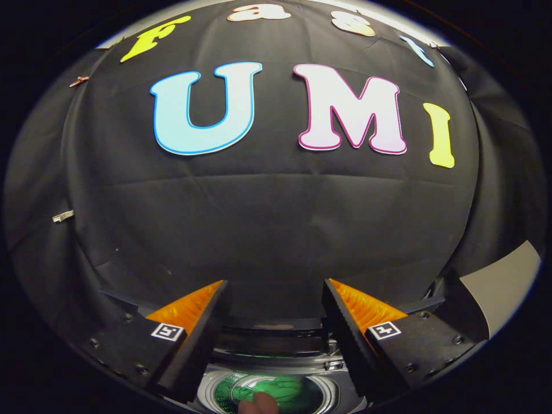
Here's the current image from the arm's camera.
> What's the depth to pixel (361, 150)? Reply in plain English.
Estimated at 46.0 centimeters.
> Distance of pixel (214, 230) from the lens? Reply in plain English.
Looks like 49.7 centimeters.
> Say the depth of pixel (428, 169). Reply in plain English.
48.5 centimeters, roughly.
> Estimate the camera's range to pixel (188, 223). Reply in plain English.
48.4 centimeters from the camera.
> What's the camera depth reading for pixel (157, 253)? Reply in plain English.
It's about 50.9 centimeters away.
> distance from camera to pixel (260, 232)? Reply in plain English.
Around 51.0 centimeters.
> If you stretched a string from pixel (402, 213) straight to pixel (361, 150), how long would it be? Reply in plain English.
I'd say 28.2 centimeters.
